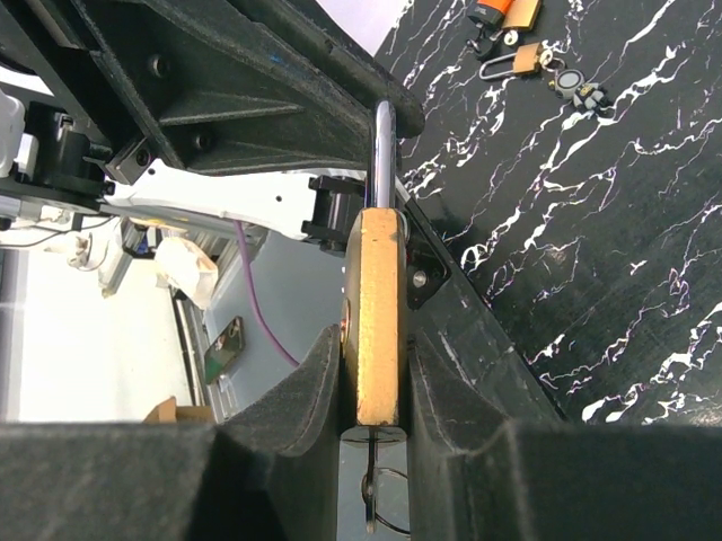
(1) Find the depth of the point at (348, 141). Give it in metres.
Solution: approximately 0.160 m
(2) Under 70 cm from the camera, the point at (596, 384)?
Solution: yep
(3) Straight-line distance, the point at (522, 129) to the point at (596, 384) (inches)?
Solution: approximately 10.6 in
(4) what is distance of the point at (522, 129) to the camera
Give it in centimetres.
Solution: approximately 50.7 cm
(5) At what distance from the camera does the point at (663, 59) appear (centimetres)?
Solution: approximately 40.8 cm
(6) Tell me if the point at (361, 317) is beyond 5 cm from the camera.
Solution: yep
